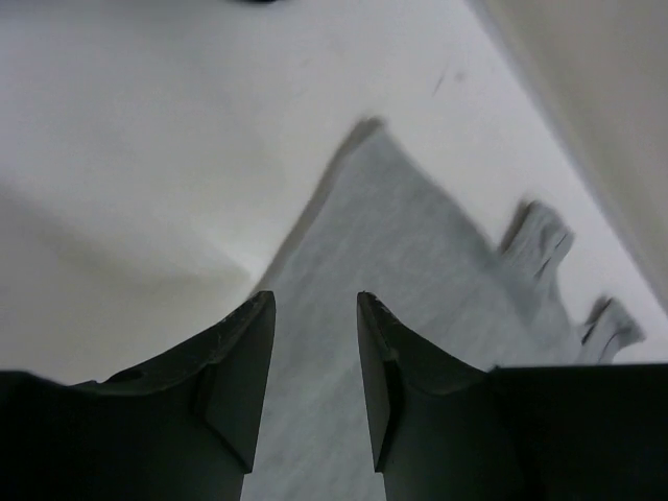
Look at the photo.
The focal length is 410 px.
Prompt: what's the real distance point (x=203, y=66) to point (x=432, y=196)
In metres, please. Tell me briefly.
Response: Around 0.152 m.

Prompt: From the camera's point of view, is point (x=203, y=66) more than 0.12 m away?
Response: Yes

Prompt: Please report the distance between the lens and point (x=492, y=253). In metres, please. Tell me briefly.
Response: I'd estimate 0.288 m.

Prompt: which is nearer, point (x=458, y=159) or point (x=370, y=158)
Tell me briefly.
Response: Point (x=370, y=158) sits closer.

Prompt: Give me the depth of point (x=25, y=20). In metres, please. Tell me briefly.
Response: Somewhere near 0.154 m.

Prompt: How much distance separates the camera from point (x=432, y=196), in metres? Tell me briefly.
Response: 0.259 m from the camera.

